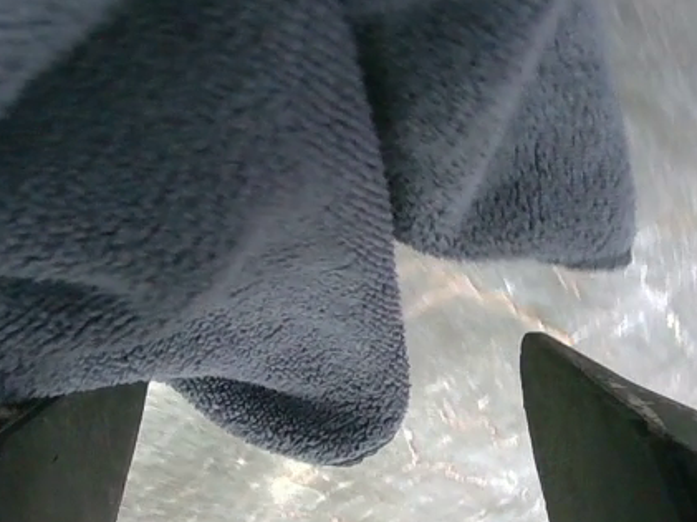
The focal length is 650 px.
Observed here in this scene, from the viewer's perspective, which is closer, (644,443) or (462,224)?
(644,443)

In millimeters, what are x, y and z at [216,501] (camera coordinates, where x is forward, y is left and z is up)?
(220, 45, -82)

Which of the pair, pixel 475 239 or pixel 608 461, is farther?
pixel 475 239

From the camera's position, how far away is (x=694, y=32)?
116 mm

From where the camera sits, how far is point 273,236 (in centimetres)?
10.0

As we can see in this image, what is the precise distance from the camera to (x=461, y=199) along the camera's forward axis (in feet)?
0.375

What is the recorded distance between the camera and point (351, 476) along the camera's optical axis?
22.3 centimetres

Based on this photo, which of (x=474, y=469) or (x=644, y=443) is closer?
(x=644, y=443)

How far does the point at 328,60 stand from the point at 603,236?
2.92 inches

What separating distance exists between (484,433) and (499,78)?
0.482 feet

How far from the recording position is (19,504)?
0.088 meters

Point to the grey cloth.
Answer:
[131, 149]

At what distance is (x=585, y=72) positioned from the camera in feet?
0.361

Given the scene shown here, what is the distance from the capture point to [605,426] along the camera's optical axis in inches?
4.02

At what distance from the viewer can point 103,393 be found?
121mm

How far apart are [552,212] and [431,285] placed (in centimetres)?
3.9

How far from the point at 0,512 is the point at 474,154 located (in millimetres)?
87

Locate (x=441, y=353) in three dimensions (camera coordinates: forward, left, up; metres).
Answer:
(0.177, -0.025, -0.025)
